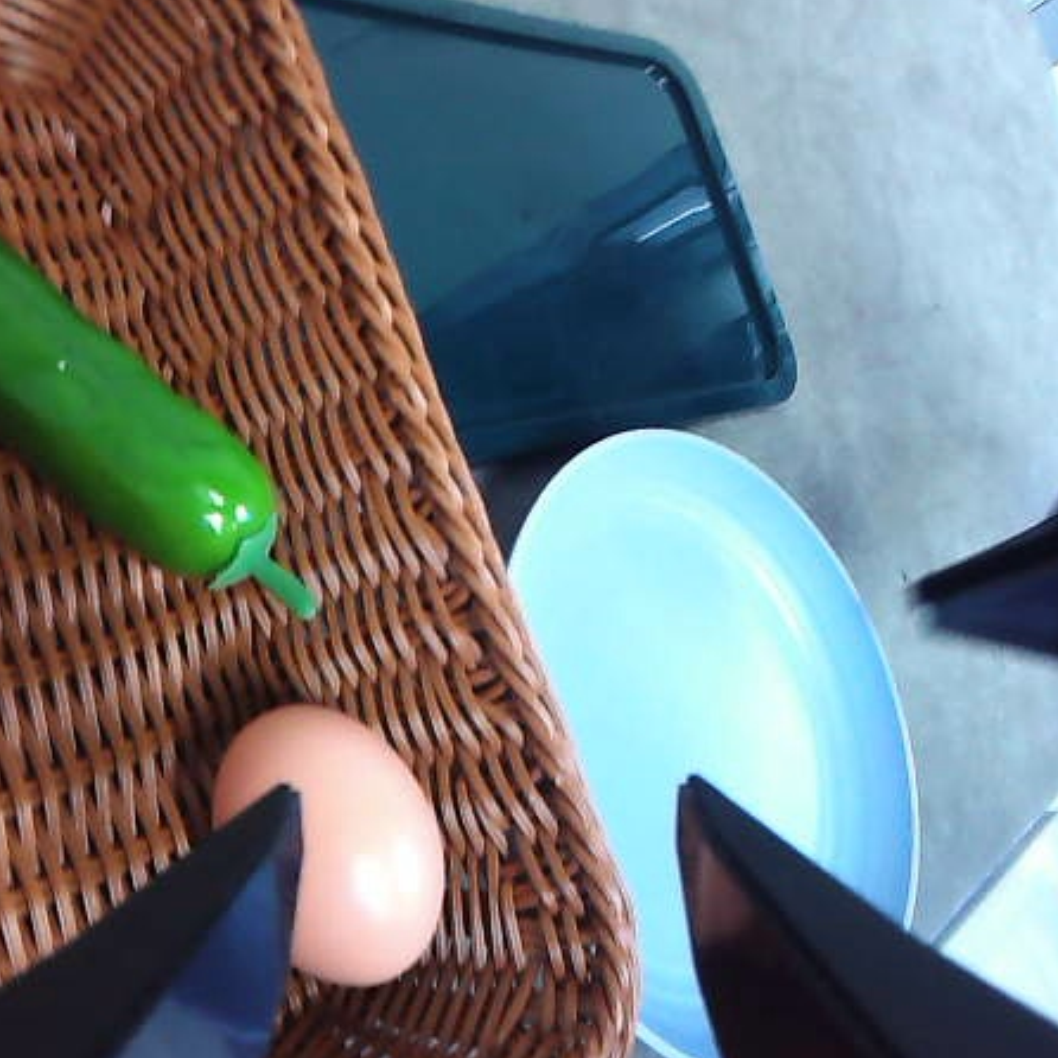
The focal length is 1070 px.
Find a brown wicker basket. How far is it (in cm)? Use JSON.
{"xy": [145, 134], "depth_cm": 26.6}
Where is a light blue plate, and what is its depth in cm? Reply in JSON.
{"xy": [708, 646], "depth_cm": 38.8}
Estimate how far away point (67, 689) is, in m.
0.23
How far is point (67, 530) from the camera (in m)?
0.24
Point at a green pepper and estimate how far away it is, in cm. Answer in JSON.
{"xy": [145, 461], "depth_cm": 22.0}
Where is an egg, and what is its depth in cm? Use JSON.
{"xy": [371, 845], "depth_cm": 21.9}
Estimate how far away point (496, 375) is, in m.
0.35
